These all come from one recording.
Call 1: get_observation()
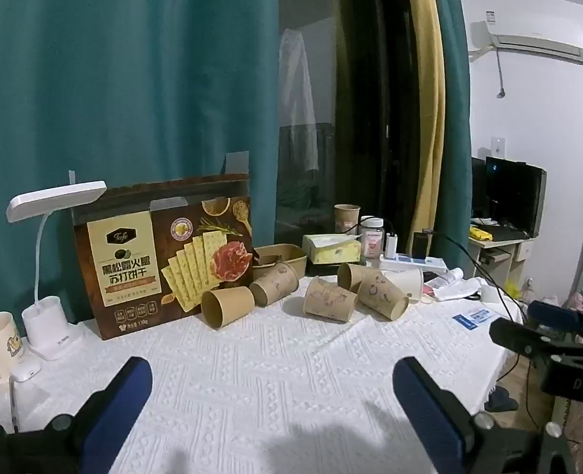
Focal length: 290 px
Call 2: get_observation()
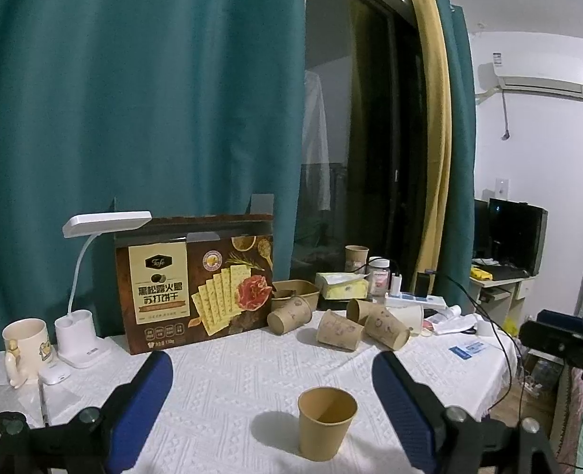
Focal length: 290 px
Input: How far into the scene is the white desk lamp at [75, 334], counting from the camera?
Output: 41 centimetres
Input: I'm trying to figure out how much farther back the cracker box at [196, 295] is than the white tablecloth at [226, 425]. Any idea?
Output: 21 centimetres
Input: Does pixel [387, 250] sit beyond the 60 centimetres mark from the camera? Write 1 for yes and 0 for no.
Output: 1
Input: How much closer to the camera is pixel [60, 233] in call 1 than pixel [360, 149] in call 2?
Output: 101 centimetres
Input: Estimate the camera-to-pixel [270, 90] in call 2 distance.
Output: 64 centimetres
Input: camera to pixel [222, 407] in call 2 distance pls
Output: 36 centimetres
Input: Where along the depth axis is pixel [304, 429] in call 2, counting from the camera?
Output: 27 centimetres
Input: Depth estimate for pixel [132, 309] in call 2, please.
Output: 46 centimetres
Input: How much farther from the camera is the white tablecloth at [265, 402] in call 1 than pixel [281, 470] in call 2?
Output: 7 centimetres
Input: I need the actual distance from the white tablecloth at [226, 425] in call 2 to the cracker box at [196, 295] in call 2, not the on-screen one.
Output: 27 centimetres
